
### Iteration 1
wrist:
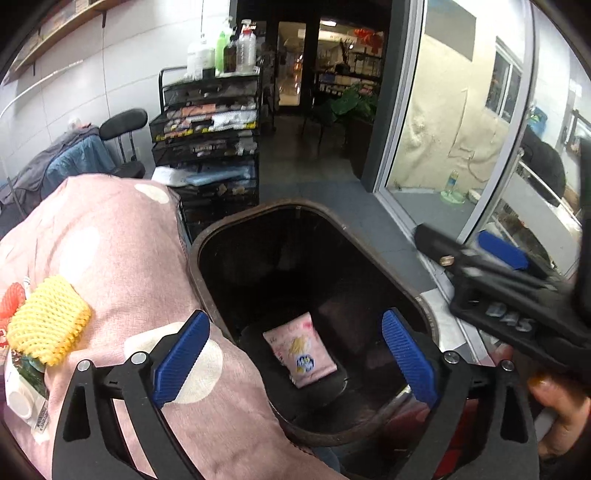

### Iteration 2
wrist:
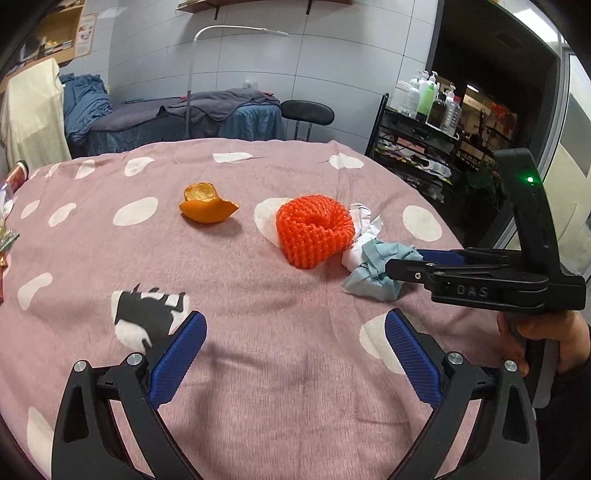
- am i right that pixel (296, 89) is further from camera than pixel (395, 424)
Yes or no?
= yes
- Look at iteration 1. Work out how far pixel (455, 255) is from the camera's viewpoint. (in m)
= 0.094
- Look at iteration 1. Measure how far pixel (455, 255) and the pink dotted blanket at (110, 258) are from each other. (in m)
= 0.266
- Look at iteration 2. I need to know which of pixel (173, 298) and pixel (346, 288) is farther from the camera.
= pixel (346, 288)
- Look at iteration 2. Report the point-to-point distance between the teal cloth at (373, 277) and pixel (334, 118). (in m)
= 1.284
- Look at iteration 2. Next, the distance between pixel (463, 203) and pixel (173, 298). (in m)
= 3.001
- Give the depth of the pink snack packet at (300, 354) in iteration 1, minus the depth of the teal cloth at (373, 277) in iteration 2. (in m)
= 0.212
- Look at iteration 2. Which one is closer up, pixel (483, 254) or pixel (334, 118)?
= pixel (483, 254)
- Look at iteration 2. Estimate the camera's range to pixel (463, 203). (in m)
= 2.183
